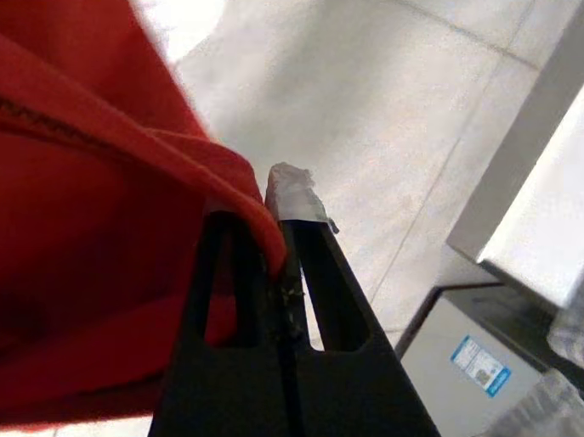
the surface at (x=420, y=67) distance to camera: 796 mm
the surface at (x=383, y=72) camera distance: 754 mm
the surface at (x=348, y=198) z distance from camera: 865 mm
